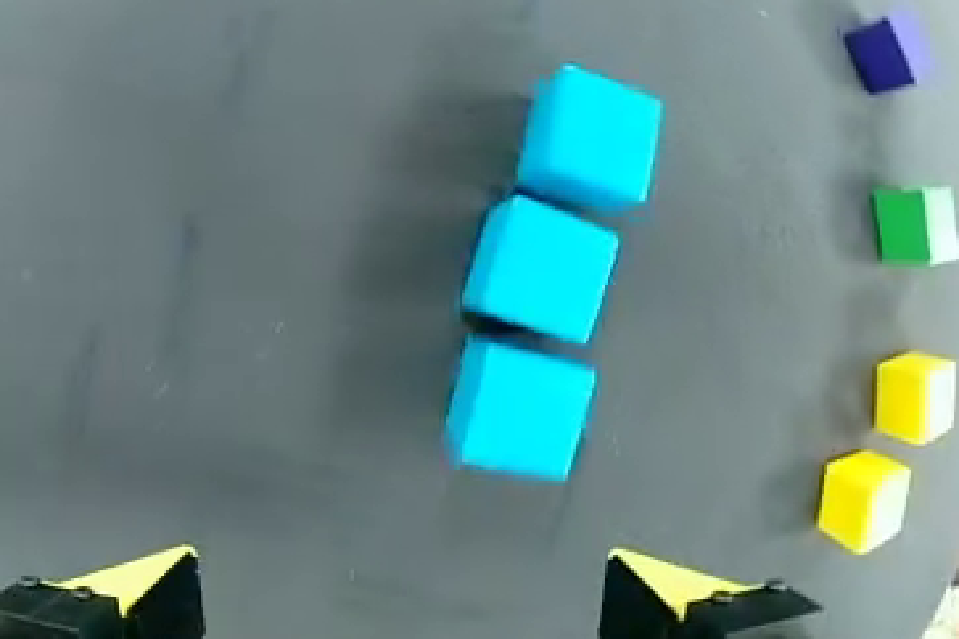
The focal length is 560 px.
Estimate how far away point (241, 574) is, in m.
0.17
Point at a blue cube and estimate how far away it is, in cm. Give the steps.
Pixel: (519, 410)
Edge pixels: (504, 470), (533, 352)
Apparent size = √((533 − 504)² + (470 − 352)²) = 122 px
Actual size ≈ 3.1 cm
Distance from the camera = focal length × actual size ÷ apparent size = 560 × 3.1 ÷ 122 = 14.2 cm
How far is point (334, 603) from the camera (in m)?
0.18
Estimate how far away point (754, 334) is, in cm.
17.0
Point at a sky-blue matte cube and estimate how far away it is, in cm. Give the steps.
Pixel: (542, 265)
Edge pixels: (523, 325), (560, 212)
Apparent size = √((560 − 523)² + (325 − 212)²) = 119 px
Actual size ≈ 3.0 cm
Distance from the camera = focal length × actual size ÷ apparent size = 560 × 3.0 ÷ 119 = 14.1 cm
